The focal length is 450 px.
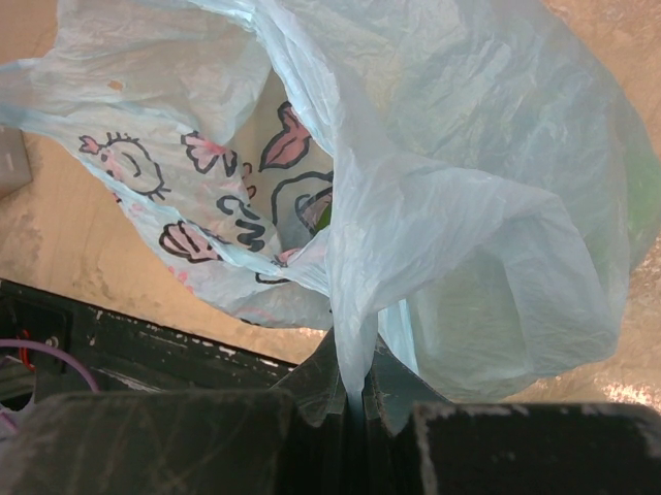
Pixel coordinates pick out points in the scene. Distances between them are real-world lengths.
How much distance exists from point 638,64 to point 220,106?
0.272 metres

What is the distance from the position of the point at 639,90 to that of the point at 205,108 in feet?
0.926

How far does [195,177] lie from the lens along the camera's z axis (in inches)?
12.22

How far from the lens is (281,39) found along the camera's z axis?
0.148 meters

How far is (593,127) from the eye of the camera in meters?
0.207

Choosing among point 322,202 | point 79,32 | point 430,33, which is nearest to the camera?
point 430,33

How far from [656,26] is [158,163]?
13.01 inches

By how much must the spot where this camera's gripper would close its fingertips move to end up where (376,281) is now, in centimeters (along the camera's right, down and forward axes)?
(0.2, -2.0, -4.4)

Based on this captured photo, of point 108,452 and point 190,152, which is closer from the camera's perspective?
point 108,452

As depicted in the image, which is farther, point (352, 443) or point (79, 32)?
point (79, 32)

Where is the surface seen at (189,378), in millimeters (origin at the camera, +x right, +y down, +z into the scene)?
(-133, 125, 431)

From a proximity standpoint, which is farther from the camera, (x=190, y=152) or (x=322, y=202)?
(x=322, y=202)

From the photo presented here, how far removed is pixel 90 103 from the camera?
0.302 m

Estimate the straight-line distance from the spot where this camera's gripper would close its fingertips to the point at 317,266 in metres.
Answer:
0.070

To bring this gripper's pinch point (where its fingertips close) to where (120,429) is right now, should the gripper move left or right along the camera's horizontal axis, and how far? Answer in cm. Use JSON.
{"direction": "left", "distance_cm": 2.3}

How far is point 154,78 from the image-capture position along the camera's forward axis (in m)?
0.300

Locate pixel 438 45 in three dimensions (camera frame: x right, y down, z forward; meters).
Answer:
(0.049, -0.092, 0.202)

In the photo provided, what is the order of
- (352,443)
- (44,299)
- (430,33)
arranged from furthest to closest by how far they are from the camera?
1. (44,299)
2. (430,33)
3. (352,443)

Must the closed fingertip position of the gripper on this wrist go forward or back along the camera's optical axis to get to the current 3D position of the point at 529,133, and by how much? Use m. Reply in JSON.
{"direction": "forward", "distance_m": 0.059}

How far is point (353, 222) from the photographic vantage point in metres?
0.108

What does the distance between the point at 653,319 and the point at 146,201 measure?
1.088 ft

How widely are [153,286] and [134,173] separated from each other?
181mm

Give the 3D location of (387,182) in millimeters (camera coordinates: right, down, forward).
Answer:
(15, -17, 113)

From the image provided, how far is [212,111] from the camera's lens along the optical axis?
0.309 m

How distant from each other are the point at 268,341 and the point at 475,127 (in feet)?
0.873

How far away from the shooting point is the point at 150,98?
0.302m

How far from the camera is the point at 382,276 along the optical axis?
0.339 feet
